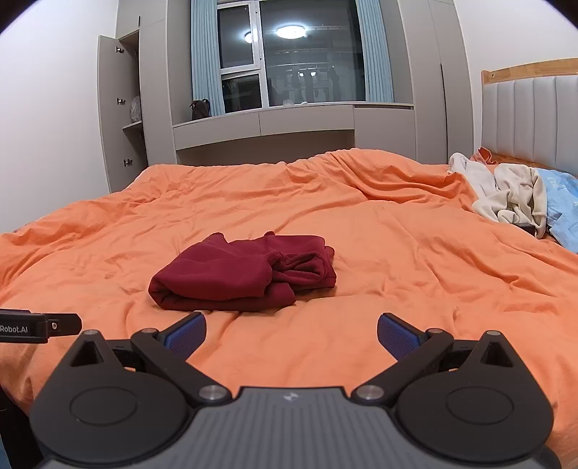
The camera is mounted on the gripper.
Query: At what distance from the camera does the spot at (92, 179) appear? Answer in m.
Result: 1.58 meters
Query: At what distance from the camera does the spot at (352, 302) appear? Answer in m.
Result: 0.33 meters
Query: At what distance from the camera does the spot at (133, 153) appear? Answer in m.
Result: 2.03 meters
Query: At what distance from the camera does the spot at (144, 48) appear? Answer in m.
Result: 1.49 meters
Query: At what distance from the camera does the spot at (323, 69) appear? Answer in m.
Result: 2.23 meters
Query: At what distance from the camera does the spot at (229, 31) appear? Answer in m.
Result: 1.98 meters
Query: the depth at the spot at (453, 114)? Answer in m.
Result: 1.62 meters
